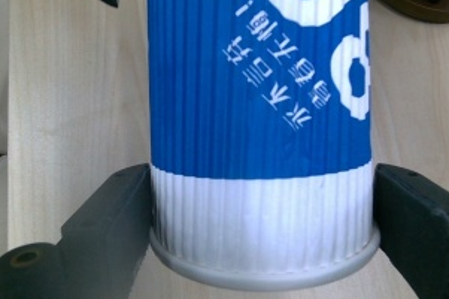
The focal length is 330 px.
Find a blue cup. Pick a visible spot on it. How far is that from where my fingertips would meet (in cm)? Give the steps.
Where the fingertips would meet: pixel (257, 183), depth ≈ 11.2 cm
Blue cup: pixel (260, 120), depth ≈ 6.8 cm
Ahead = object depth - fingertip depth = 6.8 - 11.2 = -4.4 cm
Right of the fingertips ≈ -0.3 cm
Down from the fingertips ≈ -1.6 cm
Distance = √(ahead² + right² + down²) = √((-4.4)² + (-0.3)² + (-1.6)²) = 4.7 cm
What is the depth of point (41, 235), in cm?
17.9
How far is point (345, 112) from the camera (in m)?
0.07
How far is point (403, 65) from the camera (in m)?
0.21
